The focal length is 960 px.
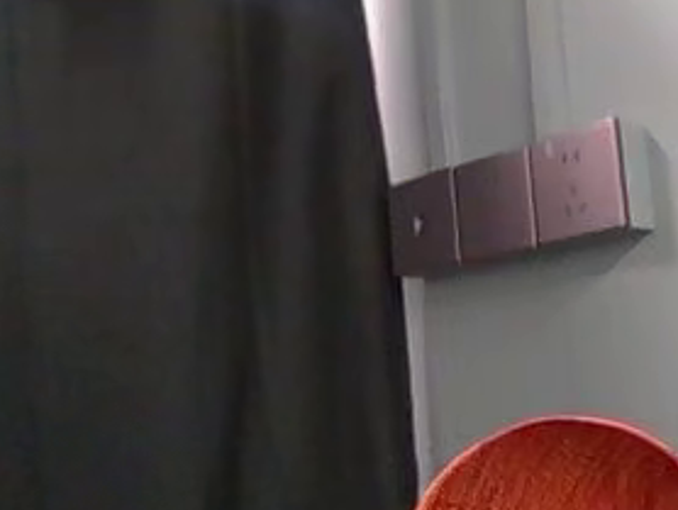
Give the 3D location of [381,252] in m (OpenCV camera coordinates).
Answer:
(0.042, -0.003, 0.906)

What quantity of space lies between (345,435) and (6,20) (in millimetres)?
449

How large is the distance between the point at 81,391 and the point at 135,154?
20.0 cm

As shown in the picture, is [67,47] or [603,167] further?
[67,47]

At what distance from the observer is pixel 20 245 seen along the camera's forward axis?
2.656 feet

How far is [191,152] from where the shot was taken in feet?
2.861

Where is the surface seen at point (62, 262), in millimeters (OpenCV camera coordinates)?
(-219, 5, 821)

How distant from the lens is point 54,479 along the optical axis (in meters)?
0.805

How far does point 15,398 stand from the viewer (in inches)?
31.46

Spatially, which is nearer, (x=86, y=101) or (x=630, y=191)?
(x=630, y=191)

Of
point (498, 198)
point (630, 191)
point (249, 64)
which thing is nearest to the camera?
point (630, 191)

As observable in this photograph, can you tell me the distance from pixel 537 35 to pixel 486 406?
12.97 inches

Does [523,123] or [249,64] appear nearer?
[523,123]

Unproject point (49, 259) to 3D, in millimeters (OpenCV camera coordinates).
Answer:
(-227, 3, 817)

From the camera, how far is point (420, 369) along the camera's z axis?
2.988 feet

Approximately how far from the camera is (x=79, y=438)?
815 millimetres

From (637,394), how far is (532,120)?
24.8 cm

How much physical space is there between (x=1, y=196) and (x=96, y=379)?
164mm

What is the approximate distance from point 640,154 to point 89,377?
475 mm

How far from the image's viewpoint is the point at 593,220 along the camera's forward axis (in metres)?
0.715

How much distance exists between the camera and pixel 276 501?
0.863m

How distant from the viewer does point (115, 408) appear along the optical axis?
0.828 metres

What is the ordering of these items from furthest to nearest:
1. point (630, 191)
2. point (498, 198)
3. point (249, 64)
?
point (249, 64) → point (498, 198) → point (630, 191)
